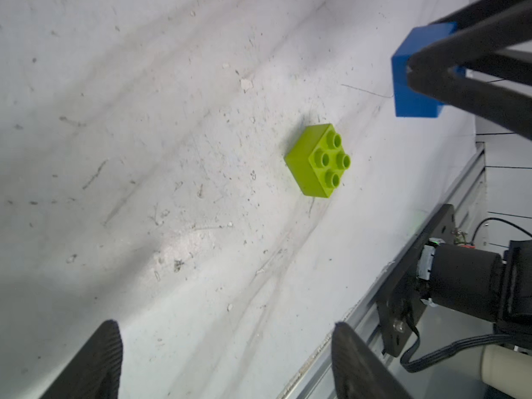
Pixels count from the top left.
In reality, the lime green brick is 4 centimetres wide.
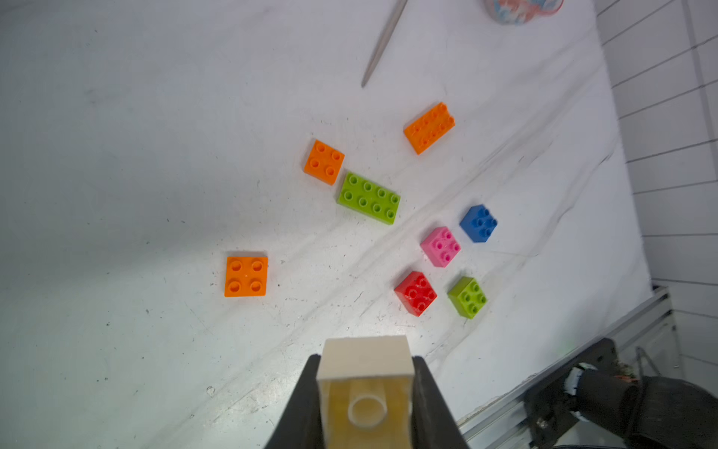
In reality, the orange brick at (425, 131) is 3 centimetres wide.
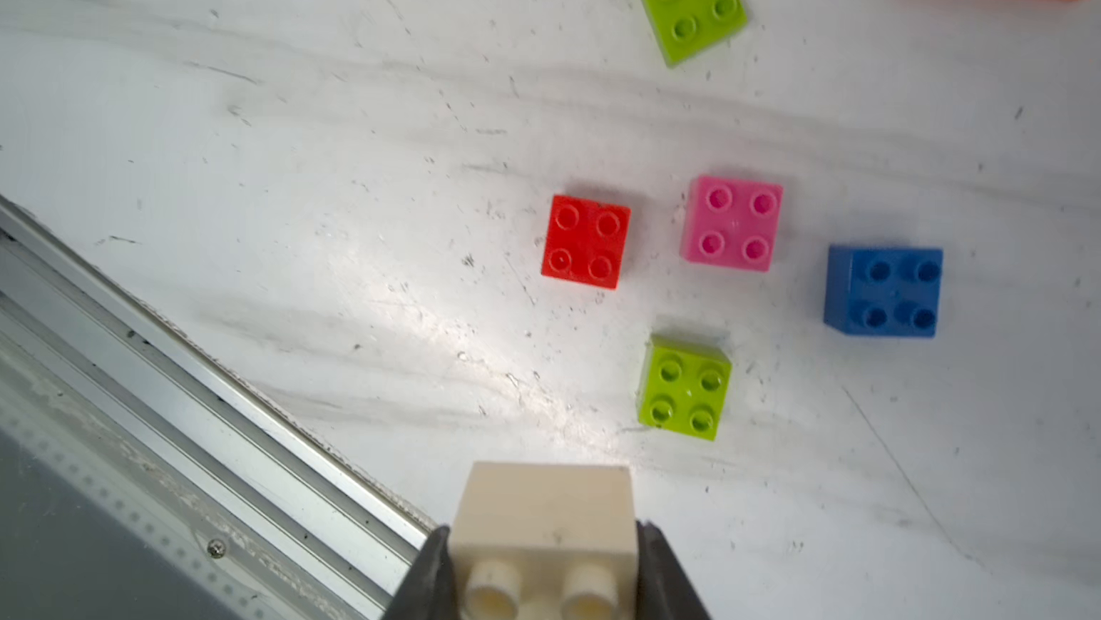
In reality, the red plastic brick at (586, 235) is 3 centimetres wide.
